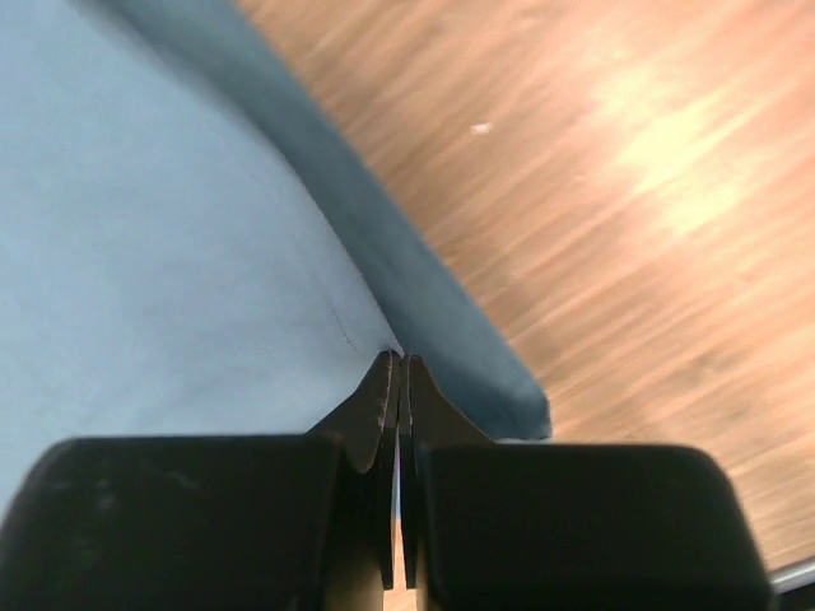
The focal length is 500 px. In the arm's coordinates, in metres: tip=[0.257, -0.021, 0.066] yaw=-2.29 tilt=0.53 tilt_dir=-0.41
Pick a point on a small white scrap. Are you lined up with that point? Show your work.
Small white scrap: at (481, 127)
Going straight down, the gripper lands at: (425, 304)
Offset right in the image ≈ 0.018 m
Offset up in the image ≈ 0.066 m
Image right, in the arm's axes = (cos(yaw), sin(yaw)) = (cos(-2.29), sin(-2.29)) = (-0.659, -0.752)
Image up, in the arm's axes = (-sin(yaw), cos(yaw)) = (0.752, -0.659)
Move = offset right × image right + offset up × image up = 0.018 × (-0.659, -0.752) + 0.066 × (0.752, -0.659) = (0.038, -0.057) m
New position = tip + move = (0.257, -0.021) + (0.038, -0.057) = (0.295, -0.078) m
Length of the move = √(0.038² + (-0.057)²) = 0.069 m
Lined up (within 0.02 m)? 0.069 ≥ 0.02, so no
